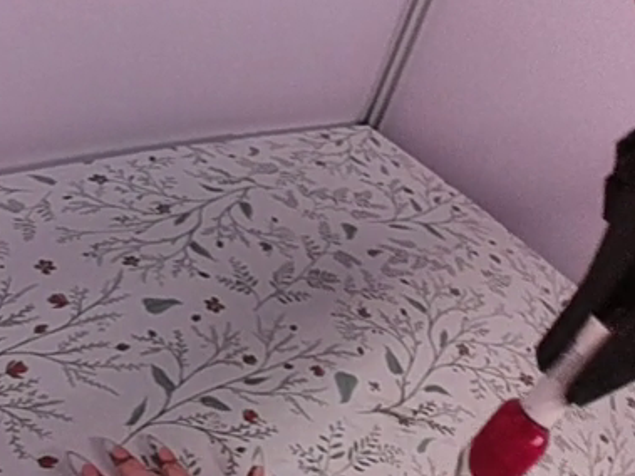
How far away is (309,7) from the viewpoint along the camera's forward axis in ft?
2.32

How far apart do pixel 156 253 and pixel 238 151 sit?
0.24m

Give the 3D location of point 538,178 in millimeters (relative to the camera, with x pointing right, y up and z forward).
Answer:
(328, 88, 804)

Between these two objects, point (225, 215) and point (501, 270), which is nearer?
point (225, 215)

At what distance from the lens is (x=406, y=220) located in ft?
2.29

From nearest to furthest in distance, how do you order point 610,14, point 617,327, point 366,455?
point 617,327 < point 366,455 < point 610,14

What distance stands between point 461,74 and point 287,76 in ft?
0.93

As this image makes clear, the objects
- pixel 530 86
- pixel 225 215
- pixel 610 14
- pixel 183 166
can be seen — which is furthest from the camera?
pixel 530 86

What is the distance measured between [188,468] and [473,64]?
0.72m

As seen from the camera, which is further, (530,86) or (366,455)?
(530,86)

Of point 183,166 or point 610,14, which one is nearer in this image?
point 183,166

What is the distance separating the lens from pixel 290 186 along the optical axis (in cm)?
66.0

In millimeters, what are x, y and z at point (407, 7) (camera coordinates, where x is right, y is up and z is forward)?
(151, 364, 855)

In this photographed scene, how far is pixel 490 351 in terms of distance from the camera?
1.792ft

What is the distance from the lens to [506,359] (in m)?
0.55

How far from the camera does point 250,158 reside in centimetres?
68.2

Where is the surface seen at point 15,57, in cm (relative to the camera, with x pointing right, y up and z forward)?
(-27.5, 17.1, 46.1)

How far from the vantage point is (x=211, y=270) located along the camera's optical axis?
49.3 cm

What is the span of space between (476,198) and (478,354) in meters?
0.40

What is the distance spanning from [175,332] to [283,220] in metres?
0.21

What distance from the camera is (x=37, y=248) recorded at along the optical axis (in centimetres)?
43.3

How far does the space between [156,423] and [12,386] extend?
99 mm

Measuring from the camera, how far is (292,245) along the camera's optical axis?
1.860 feet
